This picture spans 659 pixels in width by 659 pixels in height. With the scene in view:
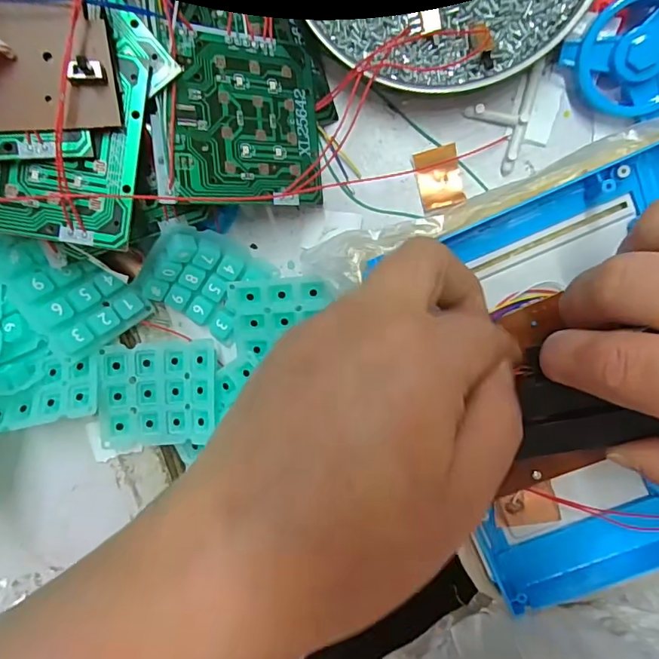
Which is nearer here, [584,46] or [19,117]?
[19,117]

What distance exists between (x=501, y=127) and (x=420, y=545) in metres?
0.195

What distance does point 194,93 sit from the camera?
0.660 ft

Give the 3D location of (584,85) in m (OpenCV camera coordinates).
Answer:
(0.113, -0.108, 0.216)

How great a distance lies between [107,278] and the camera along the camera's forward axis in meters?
0.236

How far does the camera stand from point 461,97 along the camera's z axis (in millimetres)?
231

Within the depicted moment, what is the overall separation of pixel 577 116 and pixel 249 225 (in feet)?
0.539

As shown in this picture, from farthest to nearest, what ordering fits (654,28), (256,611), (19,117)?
(654,28) > (19,117) > (256,611)

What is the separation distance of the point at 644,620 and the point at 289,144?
273mm

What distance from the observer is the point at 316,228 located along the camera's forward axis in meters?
0.244

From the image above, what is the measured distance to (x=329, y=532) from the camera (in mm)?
110

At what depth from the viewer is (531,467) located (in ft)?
0.690

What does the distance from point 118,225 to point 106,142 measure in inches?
1.20

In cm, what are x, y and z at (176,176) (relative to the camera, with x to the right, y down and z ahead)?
(-6.2, -6.3, 19.9)

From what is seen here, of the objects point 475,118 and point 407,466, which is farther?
point 475,118

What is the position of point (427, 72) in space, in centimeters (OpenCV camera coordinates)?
(4.5, -11.7, 22.3)

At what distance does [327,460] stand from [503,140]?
18.7 centimetres

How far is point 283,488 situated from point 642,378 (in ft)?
0.325

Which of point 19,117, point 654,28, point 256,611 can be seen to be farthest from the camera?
point 654,28

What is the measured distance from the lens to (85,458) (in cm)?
25.6

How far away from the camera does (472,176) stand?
235 mm

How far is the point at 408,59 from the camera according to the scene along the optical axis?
0.222 metres
